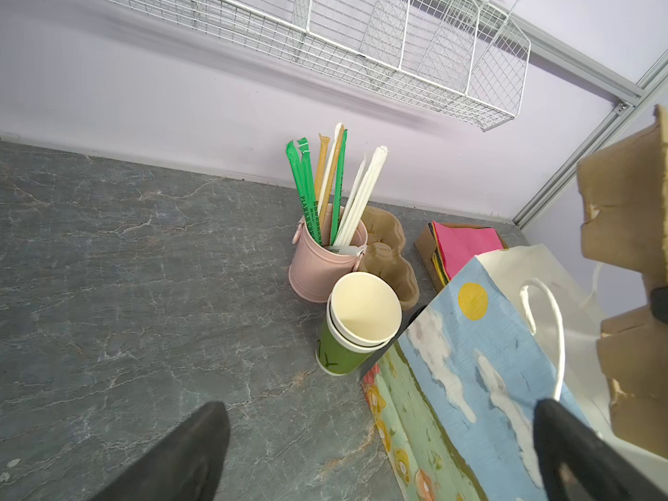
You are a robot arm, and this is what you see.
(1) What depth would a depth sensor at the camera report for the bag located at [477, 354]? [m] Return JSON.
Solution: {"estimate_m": 0.249}
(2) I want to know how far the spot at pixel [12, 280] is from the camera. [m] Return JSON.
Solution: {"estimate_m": 0.404}
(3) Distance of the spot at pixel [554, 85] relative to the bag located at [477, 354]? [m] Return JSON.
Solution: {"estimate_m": 0.640}
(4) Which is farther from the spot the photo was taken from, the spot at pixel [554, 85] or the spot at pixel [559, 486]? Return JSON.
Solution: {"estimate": "spot at pixel [554, 85]"}
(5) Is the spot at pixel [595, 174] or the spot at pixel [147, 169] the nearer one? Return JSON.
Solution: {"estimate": "spot at pixel [595, 174]"}
